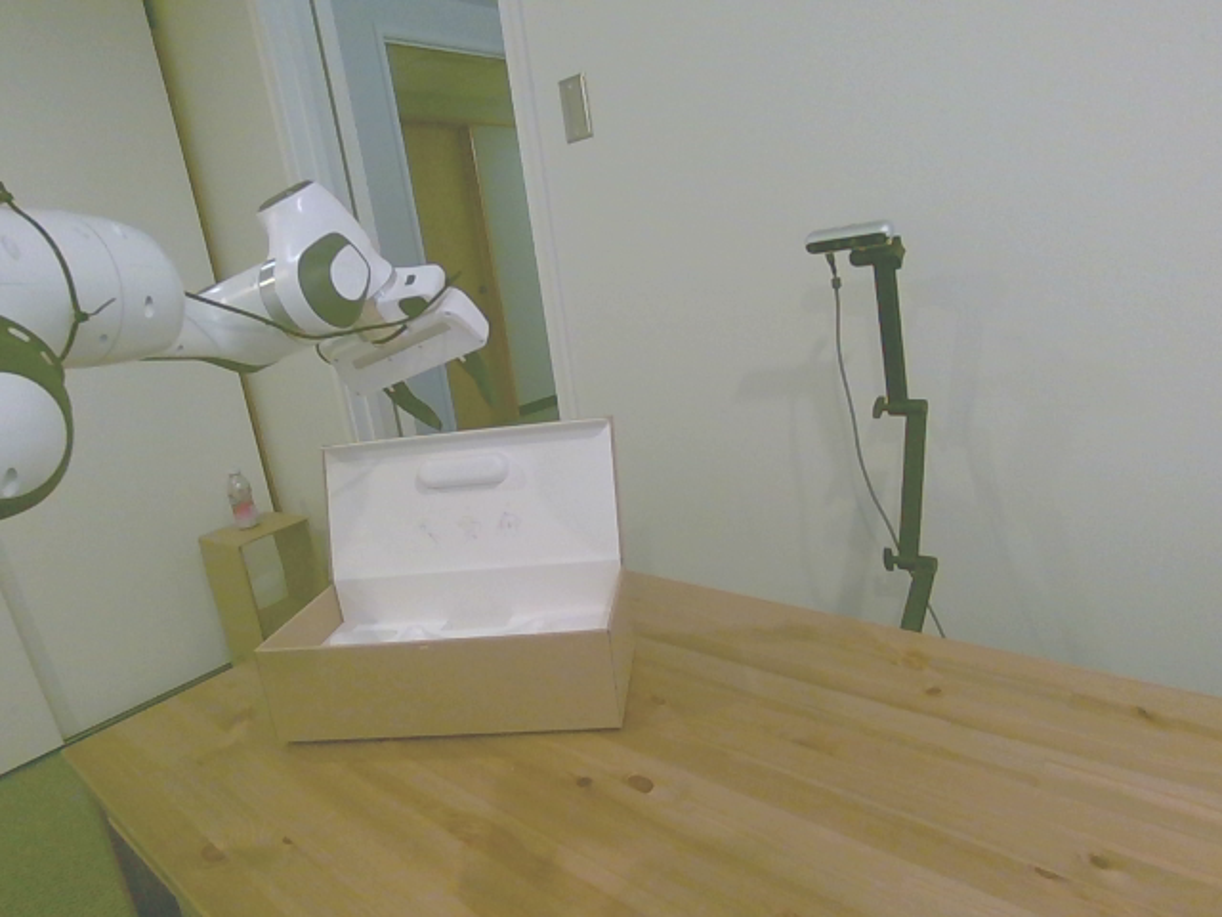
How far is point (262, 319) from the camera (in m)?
0.75
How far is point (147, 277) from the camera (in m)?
0.54
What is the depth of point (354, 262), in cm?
77.7
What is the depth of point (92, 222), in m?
0.53
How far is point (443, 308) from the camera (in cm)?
86.5
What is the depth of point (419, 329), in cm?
89.7
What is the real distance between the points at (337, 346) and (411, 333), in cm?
9.9
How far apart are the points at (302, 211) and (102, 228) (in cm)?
25.9
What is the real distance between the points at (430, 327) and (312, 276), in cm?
18.2
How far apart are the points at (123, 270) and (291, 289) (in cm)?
20.9
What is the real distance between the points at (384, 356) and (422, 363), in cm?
4.7
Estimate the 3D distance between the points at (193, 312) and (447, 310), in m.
0.26
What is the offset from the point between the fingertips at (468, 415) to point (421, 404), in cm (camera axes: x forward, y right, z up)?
-2.4, -5.8, 1.4
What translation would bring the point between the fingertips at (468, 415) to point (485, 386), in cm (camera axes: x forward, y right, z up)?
-4.8, 3.1, 3.4
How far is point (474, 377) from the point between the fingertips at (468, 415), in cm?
7.7
